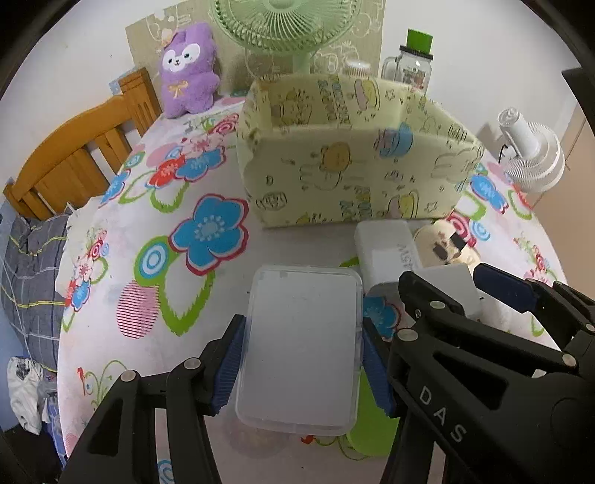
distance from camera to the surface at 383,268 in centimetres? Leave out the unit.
15.8
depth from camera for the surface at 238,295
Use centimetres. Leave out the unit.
17.7
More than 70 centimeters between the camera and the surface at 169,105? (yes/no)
no
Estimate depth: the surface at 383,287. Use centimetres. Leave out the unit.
15.9
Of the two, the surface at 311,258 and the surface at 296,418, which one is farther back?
surface at 311,258
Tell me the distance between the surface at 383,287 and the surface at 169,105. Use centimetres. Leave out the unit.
51.7
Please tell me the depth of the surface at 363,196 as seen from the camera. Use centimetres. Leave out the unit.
17.3
